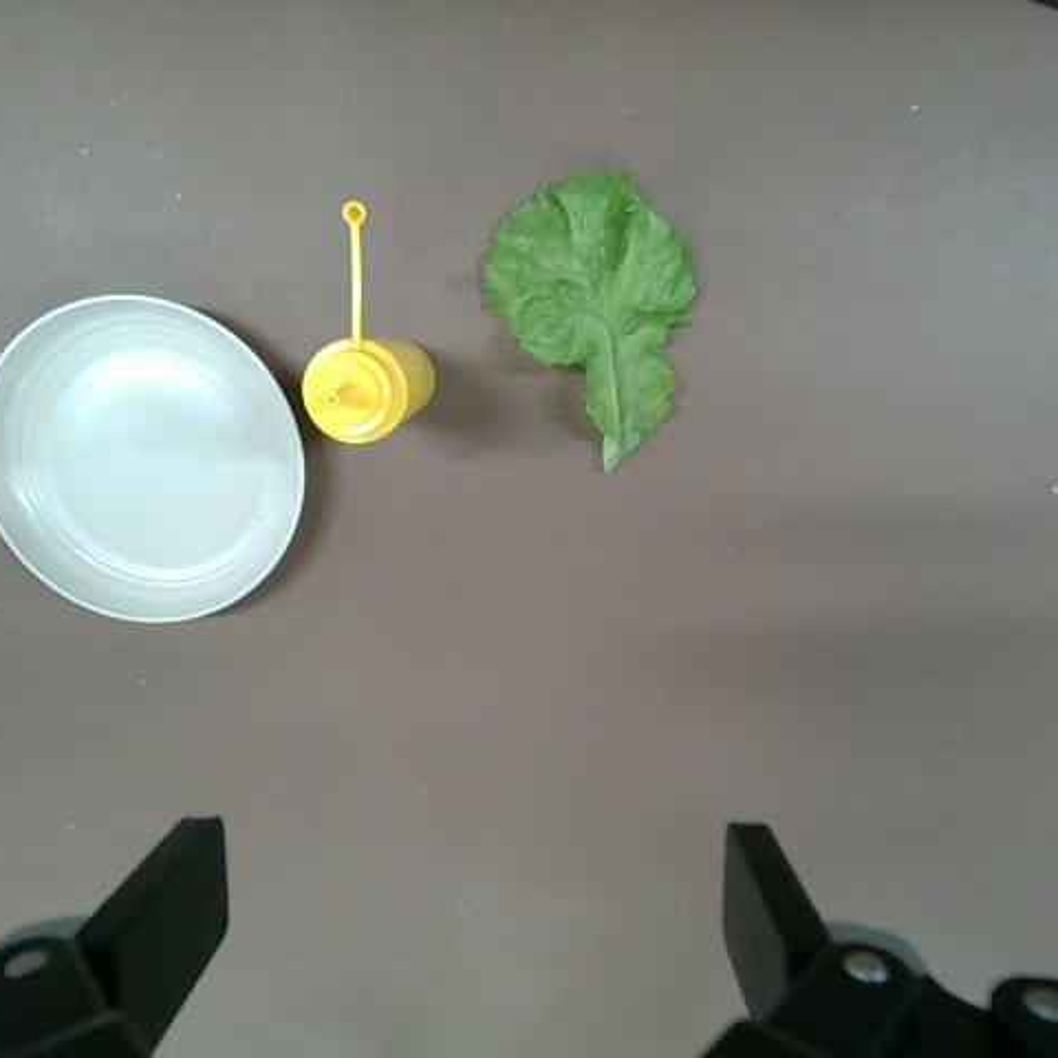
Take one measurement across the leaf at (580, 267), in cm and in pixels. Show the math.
Real size: about 14.0 cm
Edge pixels: (531, 199), (672, 394)
Size in the image = sqrt((672 - 531)^2 + (394 - 199)^2) = 241 px
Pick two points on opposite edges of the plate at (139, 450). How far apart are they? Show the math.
Real size: about 19.7 cm
Edge pixels: (138, 296), (138, 620)
Size in the image = 620 - 296 = 324 px
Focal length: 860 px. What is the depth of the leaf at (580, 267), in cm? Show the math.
Distance from the camera = focal length * real size / size in the image = 860 * 14.0 / 241 = 50.0 cm
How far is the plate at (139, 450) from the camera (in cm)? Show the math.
Distance from the camera = focal length * real size / size in the image = 860 * 19.7 / 324 = 52.3 cm
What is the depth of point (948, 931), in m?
0.607
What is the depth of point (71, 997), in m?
0.101
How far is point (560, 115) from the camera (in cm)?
49.2
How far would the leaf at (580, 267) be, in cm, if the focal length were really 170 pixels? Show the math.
Distance from the camera = focal length * real size / size in the image = 170 * 14.0 / 241 = 9.9 cm
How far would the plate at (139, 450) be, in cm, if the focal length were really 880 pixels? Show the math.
Distance from the camera = focal length * real size / size in the image = 880 * 19.7 / 324 = 53.5 cm
